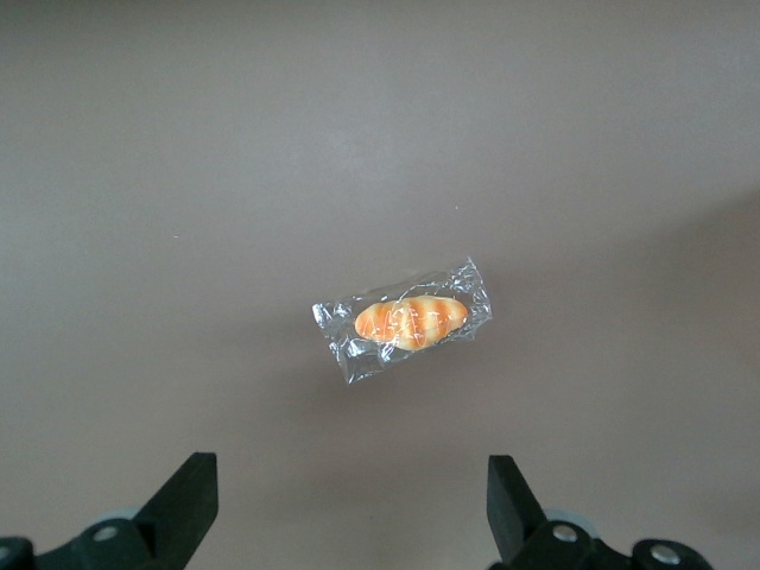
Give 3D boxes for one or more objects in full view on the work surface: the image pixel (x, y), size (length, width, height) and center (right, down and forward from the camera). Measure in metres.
- plastic wrapped bread roll: [419, 322], [0.125, 0.058, 0.042], [0.036, 0.043, 0.549] m

